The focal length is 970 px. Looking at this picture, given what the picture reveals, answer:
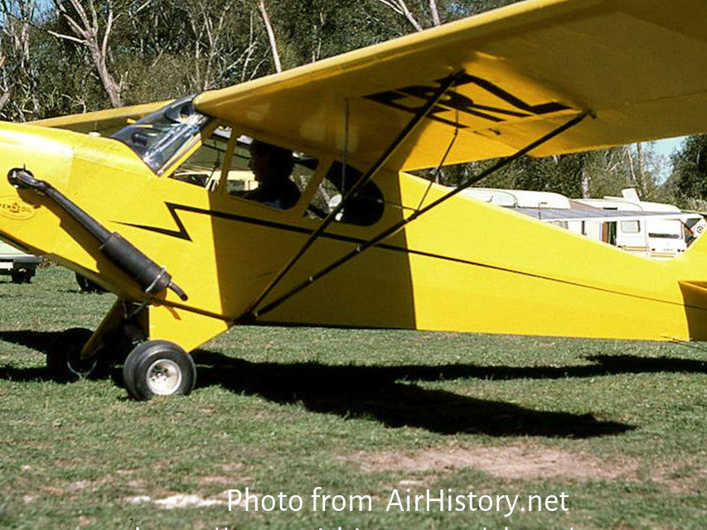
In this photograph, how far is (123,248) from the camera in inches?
297

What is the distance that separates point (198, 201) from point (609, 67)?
364 cm

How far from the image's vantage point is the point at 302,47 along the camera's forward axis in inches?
1981

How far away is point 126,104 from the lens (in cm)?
4544

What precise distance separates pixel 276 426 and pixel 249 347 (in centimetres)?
510

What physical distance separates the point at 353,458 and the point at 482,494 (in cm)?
107

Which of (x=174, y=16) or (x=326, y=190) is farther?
(x=174, y=16)

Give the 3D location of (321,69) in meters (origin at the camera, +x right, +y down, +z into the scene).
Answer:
(-0.22, -1.35, 6.72)

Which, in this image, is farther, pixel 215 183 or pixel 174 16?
pixel 174 16

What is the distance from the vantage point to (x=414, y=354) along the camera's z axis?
11.4 m

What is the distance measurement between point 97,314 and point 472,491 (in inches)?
465

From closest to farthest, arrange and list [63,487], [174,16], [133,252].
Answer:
[63,487] < [133,252] < [174,16]

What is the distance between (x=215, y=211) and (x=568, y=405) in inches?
130

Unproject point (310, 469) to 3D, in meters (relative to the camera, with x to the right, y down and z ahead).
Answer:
(-0.25, 1.18, 5.69)

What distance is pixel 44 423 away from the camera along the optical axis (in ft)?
22.6

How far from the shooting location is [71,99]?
45766 millimetres

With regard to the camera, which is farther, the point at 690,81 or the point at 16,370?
the point at 16,370

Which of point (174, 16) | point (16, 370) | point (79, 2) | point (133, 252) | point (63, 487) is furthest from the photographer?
point (174, 16)

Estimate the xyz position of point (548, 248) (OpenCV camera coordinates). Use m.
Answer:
(1.85, -0.16, 9.18)

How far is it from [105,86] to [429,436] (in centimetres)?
3808

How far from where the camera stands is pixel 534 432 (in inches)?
268

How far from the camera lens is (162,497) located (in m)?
5.09

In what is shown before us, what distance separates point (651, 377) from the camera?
957 centimetres
